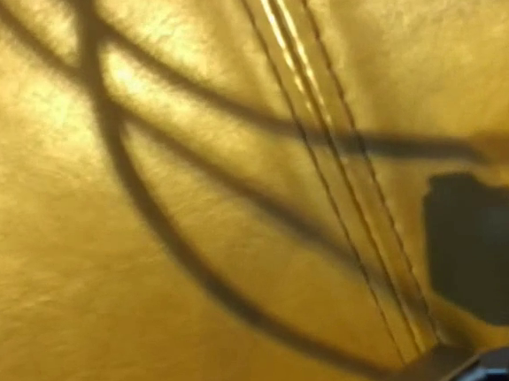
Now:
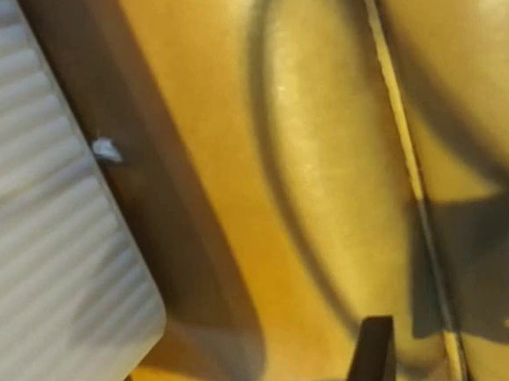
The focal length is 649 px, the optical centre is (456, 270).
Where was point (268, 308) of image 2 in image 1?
out of view
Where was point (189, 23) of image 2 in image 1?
out of view
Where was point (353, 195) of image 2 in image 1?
out of view
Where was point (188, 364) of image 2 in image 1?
out of view
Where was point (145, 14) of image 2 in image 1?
out of view
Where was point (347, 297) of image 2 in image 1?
out of view
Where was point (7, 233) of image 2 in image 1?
out of view
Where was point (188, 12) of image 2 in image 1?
out of view
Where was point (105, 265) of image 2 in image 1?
out of view
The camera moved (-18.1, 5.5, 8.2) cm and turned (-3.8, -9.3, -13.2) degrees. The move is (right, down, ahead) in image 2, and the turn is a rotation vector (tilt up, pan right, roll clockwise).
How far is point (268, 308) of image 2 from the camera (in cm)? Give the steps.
Same point in image 1: out of view, so can't triangulate
Depth ~ 20.3 cm
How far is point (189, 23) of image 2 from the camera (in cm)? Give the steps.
Same point in image 1: out of view, so can't triangulate
Depth ~ 16.0 cm
